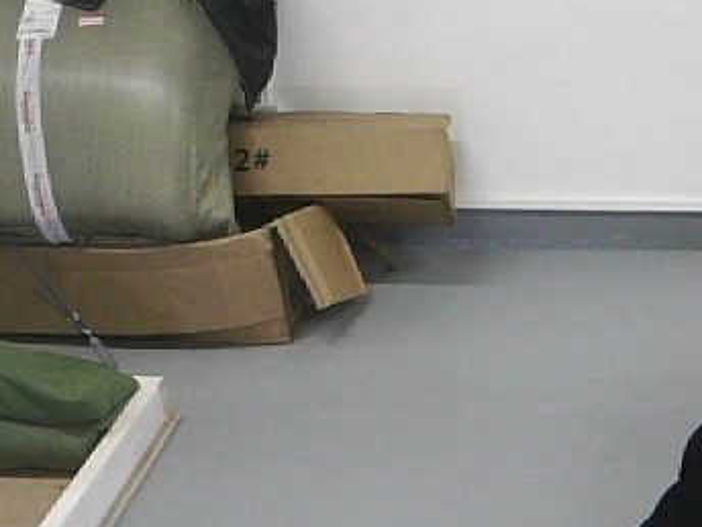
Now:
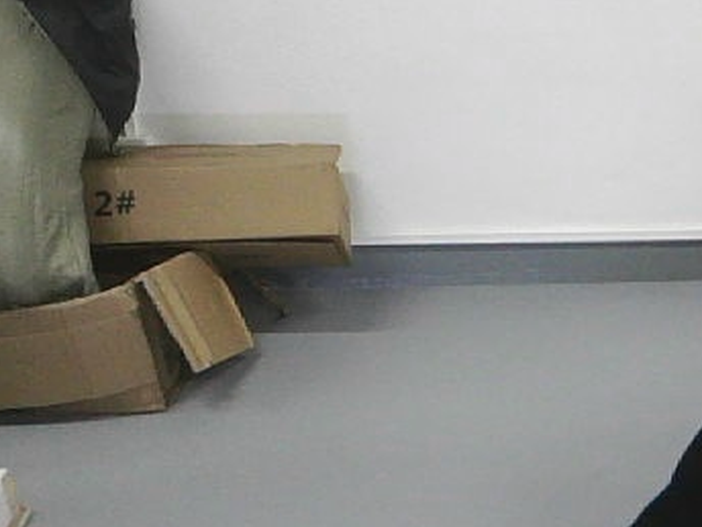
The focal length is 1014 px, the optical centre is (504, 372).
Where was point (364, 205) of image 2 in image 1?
[468, 171]
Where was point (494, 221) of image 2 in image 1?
[586, 189]
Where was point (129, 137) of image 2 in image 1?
[263, 104]
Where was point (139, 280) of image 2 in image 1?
[274, 226]
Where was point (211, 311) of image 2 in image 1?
[331, 258]
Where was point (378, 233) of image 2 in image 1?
[479, 198]
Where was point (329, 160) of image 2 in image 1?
[439, 126]
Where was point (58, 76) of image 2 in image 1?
[210, 45]
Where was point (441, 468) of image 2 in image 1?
[532, 399]
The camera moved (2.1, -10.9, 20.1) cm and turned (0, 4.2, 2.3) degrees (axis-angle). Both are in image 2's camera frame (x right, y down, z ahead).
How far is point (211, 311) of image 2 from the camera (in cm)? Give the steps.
Same point in image 1: (331, 258)
Lens distortion: small
With the camera's turn undone = (331, 258) rotated by (0, -4.2, -2.3) degrees = (249, 265)
Parallax in y = 265 − 311 = -46 px
Pixels from centre = 265 − 372 = -107 px
Depth = (focal length × move down − pixels from centre × move ahead) ÷ parallax = (1014 × (-10.9) − (-107) × 20.1) ÷ (-46) = (-11052.6 − (-2150.7)) ÷ (-46) = -8901.9 ÷ (-46) = 193.5 cm
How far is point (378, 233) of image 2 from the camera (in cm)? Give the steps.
Same point in image 1: (479, 198)
Lens distortion: small
With the camera's turn undone = (479, 198) rotated by (0, -4.2, -2.3) degrees = (397, 200)
Parallax in y = 200 − 233 = -33 px
Pixels from centre = 200 − 372 = -172 px
Depth = (focal length × move down − pixels from centre × move ahead) ÷ parallax = (1014 × (-10.9) − (-172) × 20.1) ÷ (-33) = (-11052.6 − (-3457.2)) ÷ (-33) = -7595.4 ÷ (-33) = 230.2 cm
